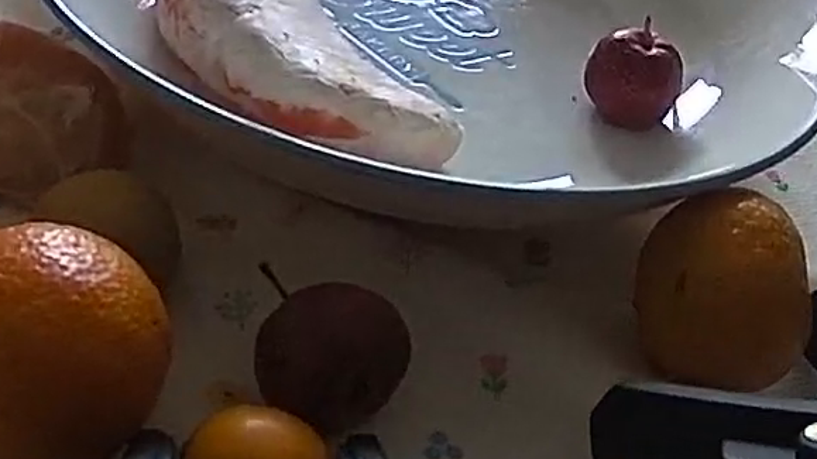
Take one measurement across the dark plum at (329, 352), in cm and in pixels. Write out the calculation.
Real span ~ 2.5 cm
Edge pixels: (265, 319), (397, 388)
Apparent span = sqrt((397 - 265)**2 + (388 - 319)**2) = 149 px
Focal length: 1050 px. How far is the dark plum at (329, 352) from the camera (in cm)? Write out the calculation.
Depth = focal length * real span / apparent span = 1050 * 2.5 / 149 = 17.6 cm
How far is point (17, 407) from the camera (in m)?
0.144
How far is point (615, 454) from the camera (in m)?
0.156
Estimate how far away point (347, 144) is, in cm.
21.4
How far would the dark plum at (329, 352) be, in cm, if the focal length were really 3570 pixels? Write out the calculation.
Depth = focal length * real span / apparent span = 3570 * 2.5 / 149 = 59.9 cm
